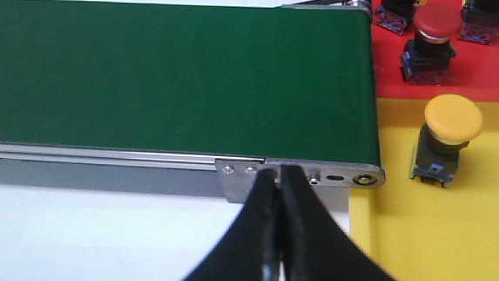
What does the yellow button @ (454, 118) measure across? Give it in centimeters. 3.7
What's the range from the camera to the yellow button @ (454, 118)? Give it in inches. 11.5
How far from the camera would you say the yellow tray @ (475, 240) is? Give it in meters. 0.314
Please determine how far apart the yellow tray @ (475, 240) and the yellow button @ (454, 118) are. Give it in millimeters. 96
